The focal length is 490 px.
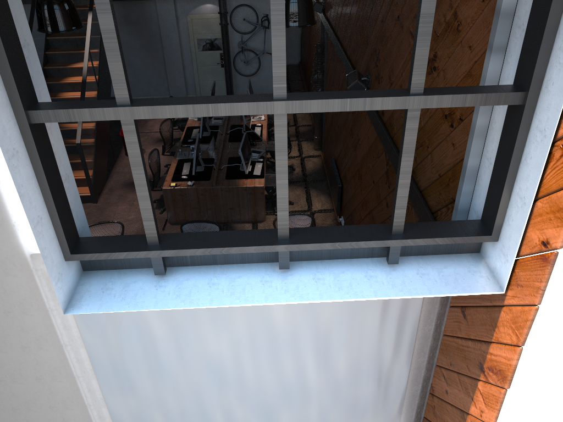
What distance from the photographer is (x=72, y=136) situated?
9.68m

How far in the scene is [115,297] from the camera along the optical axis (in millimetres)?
2647

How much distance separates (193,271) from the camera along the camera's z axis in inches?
111

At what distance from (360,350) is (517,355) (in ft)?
4.44

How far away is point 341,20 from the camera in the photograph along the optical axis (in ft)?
25.0

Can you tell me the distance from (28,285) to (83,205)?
6486 millimetres

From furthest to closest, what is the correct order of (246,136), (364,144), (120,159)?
(120,159) → (246,136) → (364,144)

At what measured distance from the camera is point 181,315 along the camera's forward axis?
3.41 m

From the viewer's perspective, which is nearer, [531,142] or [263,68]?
[531,142]

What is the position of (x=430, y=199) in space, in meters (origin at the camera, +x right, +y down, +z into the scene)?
(1.15, -0.09, 3.78)

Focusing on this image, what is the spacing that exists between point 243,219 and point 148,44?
6.89m

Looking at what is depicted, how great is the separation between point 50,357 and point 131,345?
61 cm

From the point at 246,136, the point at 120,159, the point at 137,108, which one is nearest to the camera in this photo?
the point at 137,108

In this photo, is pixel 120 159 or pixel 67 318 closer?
pixel 67 318

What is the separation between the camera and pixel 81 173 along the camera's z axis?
31.0 ft

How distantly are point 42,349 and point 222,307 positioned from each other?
1.37 m

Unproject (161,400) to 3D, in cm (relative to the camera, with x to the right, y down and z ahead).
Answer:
(-97, 152, 392)

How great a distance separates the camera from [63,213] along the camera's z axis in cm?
250

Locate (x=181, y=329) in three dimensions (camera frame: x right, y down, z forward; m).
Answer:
(-0.72, 0.85, 3.48)

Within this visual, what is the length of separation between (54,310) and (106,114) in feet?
5.82

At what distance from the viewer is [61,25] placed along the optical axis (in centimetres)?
480

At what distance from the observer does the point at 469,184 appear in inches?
115

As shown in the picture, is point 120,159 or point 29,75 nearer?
point 29,75
